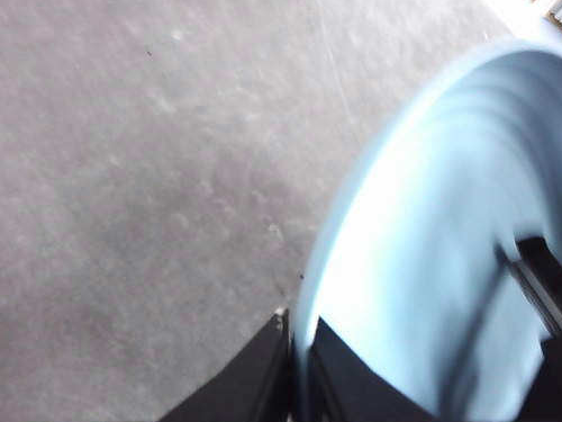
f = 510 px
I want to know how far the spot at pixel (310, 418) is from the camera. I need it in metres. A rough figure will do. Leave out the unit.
0.11
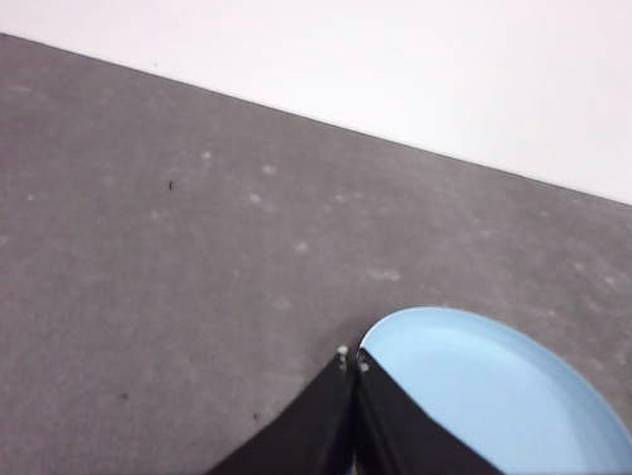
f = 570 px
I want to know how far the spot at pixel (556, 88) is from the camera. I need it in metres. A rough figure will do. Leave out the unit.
0.81
